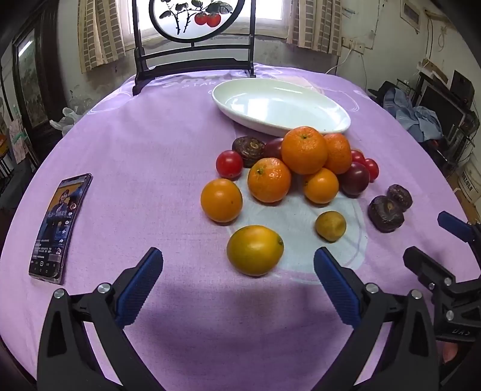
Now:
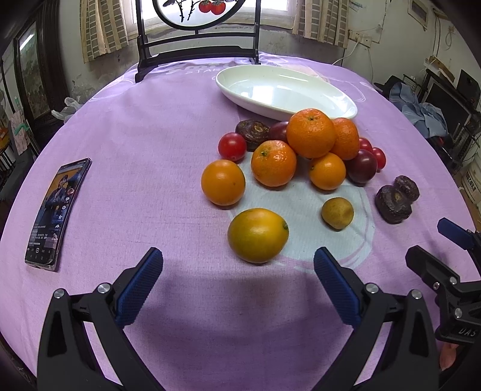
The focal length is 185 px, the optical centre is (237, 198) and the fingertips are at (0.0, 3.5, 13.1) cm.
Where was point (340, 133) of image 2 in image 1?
[333, 149]
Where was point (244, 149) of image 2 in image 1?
[240, 166]
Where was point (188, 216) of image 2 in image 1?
[189, 232]
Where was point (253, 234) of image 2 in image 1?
[250, 250]
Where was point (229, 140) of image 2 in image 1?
[226, 158]
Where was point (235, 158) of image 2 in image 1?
[233, 175]
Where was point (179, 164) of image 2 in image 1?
[179, 182]
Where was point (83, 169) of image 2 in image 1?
[85, 184]
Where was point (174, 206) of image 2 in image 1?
[175, 223]
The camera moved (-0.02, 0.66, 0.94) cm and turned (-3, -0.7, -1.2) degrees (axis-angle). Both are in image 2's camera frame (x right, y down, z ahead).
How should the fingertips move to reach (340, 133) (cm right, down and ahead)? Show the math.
Match in image 1: (333, 149)
Lens distortion: too large to triangulate
Depth ≈ 14.6 cm
Right of the camera ≈ 9.6 cm
Down from the camera ≈ -6.0 cm
Offset = (right, down, depth) − fingertips = (9.6, -6.0, 14.6) − (0.0, 3.5, 13.1) = (9.6, -9.5, 1.5) cm
Between the fingers? no
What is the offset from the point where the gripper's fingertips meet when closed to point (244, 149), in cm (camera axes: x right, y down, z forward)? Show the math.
Match in image 1: (240, 166)
Lens distortion: small
Without the rotation = (240, 166) rotated by (3, 0.7, 1.2) degrees = (243, 156)
Parallax in y = 156 − 149 = 7 px, too small to triangulate
Depth ≈ 18.2 cm
Right of the camera = (x − centre x) × depth / focal length = (244 − 237) × 18.2 / 185 = 0.7 cm
Down from the camera = (y − centre y) × depth / focal length = (149 − 198) × 18.2 / 185 = -4.8 cm
Offset = (right, down, depth) − fingertips = (0.7, -4.8, 18.2) − (0.0, 3.5, 13.1) = (0.7, -8.3, 5.1) cm
Between the fingers? no
